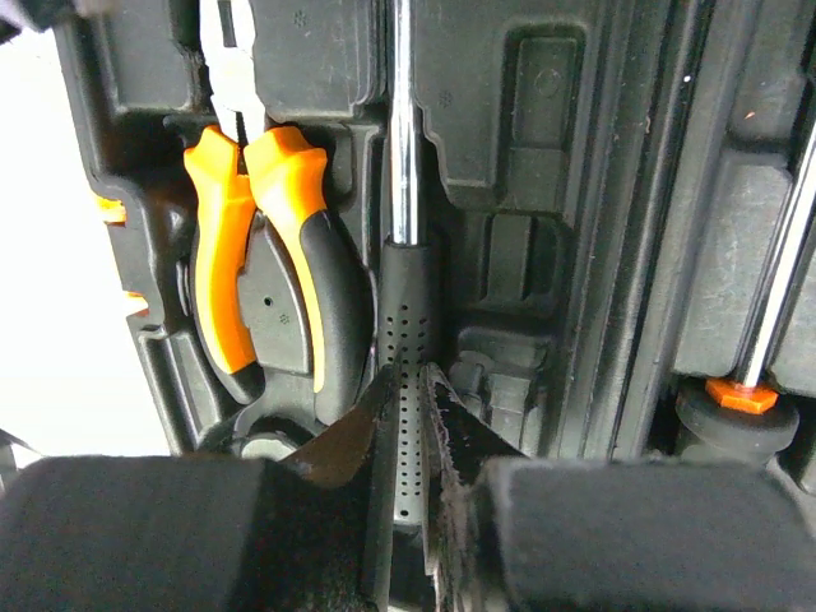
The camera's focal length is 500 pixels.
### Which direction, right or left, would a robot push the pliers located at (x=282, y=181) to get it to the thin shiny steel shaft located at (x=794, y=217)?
right

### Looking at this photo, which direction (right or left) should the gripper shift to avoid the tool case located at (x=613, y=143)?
left

